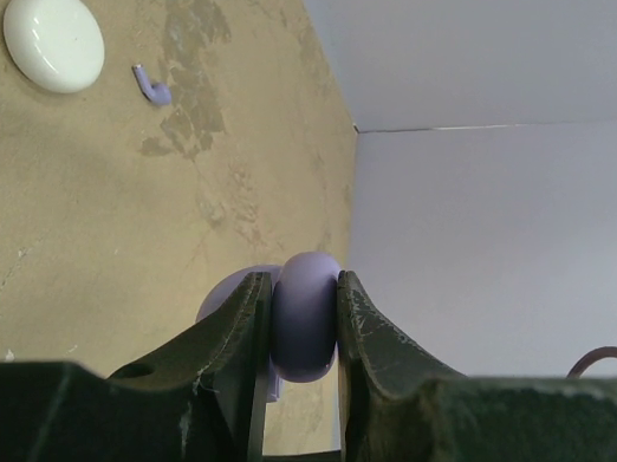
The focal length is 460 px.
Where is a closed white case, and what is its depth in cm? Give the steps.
Position in the image: (54, 38)
Endpoints: (12, 57), (96, 21)
Apparent size = √((96 − 12)² + (57 − 21)²) = 91 px
True size ≈ 4.5 cm
Depth = focal length × true size / apparent size = 460 × 4.5 / 91 = 22.7 cm
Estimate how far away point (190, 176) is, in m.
0.357
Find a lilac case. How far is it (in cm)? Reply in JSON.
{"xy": [305, 316], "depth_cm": 13.0}
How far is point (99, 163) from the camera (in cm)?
26.5
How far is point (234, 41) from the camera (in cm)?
42.7
